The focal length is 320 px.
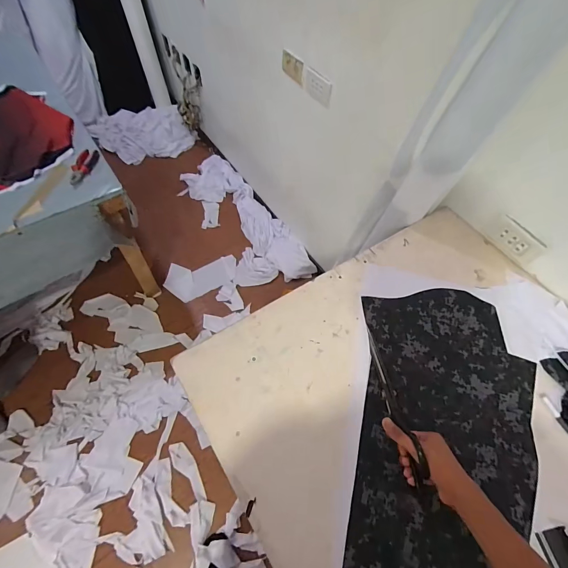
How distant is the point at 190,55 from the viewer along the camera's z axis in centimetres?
181.2

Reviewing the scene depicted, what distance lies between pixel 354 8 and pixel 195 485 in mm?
1621

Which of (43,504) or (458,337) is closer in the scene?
(458,337)

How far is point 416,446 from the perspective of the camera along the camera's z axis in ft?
1.557

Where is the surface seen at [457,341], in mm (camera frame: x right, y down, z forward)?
(363, 119, 671)

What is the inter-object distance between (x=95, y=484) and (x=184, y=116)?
2.010 meters

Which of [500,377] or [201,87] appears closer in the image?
[500,377]

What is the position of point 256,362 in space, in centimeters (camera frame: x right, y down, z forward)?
(-5.2, 15.2, 61.9)

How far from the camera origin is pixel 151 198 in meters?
1.924

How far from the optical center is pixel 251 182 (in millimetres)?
2000

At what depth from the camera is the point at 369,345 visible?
64.4 cm

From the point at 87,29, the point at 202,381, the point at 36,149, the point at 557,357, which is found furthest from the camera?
the point at 87,29

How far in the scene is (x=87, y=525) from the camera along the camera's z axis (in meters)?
1.102

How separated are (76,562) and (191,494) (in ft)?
1.266

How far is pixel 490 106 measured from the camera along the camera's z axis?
0.593 m

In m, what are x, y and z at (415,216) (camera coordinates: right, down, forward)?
(0.336, -0.171, 0.820)

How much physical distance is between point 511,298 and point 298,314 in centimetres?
48.3

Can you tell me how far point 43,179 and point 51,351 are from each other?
32.11 inches

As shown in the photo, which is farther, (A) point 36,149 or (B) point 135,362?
(B) point 135,362

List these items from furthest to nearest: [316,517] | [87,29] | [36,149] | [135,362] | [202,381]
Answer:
[87,29]
[135,362]
[36,149]
[202,381]
[316,517]

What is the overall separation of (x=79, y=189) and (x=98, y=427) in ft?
2.970

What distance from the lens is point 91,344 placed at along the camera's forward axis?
144.9 centimetres

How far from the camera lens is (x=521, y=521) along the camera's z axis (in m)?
0.515
